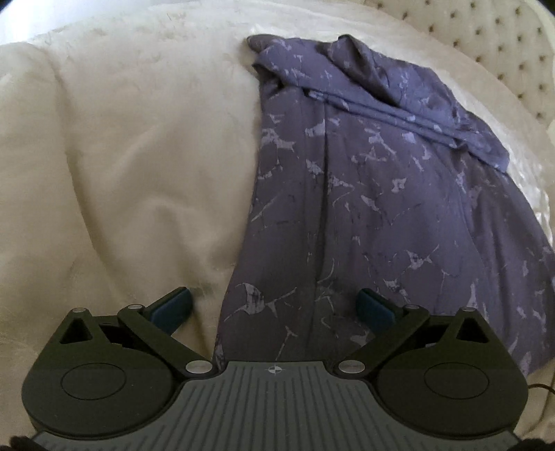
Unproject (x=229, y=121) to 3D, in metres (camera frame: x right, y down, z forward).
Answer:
(-0.039, -0.093, 0.198)

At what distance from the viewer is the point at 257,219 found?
158mm

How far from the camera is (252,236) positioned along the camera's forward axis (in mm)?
152

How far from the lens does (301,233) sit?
156 mm

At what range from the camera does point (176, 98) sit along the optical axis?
7.75 inches

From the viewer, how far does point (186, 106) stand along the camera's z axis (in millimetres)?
195

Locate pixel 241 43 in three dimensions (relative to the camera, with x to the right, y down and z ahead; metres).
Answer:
(-0.049, -0.275, 0.295)

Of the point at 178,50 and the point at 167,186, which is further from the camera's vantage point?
the point at 178,50

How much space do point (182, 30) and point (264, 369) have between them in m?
0.460

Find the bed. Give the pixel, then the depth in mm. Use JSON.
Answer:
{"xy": [121, 156], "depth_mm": 157}

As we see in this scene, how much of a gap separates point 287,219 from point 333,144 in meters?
0.085

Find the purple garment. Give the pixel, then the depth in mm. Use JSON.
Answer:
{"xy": [381, 208], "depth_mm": 176}

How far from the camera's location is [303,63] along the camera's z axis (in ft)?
0.801

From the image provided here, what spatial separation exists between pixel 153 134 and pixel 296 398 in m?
0.197

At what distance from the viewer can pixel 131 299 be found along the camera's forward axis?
0.121 metres

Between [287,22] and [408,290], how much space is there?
60.5 centimetres

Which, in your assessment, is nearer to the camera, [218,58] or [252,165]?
[252,165]

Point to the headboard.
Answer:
[485,45]

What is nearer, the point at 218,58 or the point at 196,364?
the point at 196,364

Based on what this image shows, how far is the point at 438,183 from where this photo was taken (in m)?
0.220
